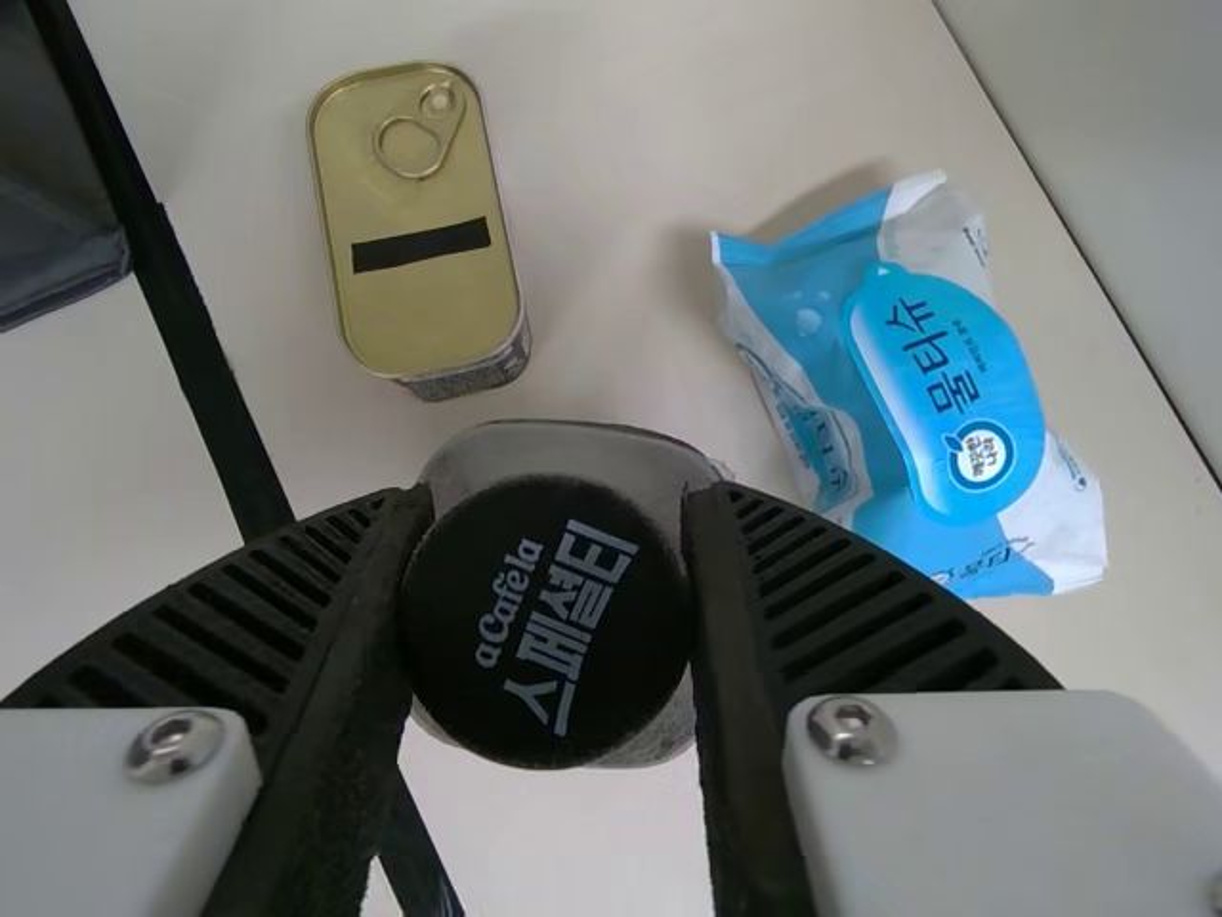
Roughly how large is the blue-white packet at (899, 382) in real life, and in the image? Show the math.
True size ≈ 13.7 cm
Edge pixels: (826, 215), (994, 595)
Size in the image = √((994 − 826)² + (595 − 215)²) = 415 px
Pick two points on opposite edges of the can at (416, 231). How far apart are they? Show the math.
True size ≈ 5.5 cm
Edge pixels: (329, 250), (503, 214)
Size in the image = √((503 − 329)² + (250 − 214)²) = 178 px
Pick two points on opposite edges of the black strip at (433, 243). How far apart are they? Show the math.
True size ≈ 4.3 cm
Edge pixels: (351, 260), (488, 232)
Size in the image = √((488 − 351)² + (260 − 232)²) = 140 px
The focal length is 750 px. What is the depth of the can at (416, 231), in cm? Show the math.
Depth = focal length × true size ÷ size in the image = 750 × 5.5 ÷ 178 = 23.2 cm
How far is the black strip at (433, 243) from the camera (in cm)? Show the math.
Depth = focal length × true size ÷ size in the image = 750 × 4.3 ÷ 140 = 23.0 cm
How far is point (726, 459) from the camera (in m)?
0.270
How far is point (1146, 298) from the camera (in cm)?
27.3
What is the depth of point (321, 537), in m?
0.104
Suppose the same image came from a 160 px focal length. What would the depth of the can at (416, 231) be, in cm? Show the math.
Depth = focal length × true size ÷ size in the image = 160 × 5.5 ÷ 178 = 4.9 cm
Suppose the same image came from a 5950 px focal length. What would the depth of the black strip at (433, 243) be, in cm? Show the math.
Depth = focal length × true size ÷ size in the image = 5950 × 4.3 ÷ 140 = 182.8 cm
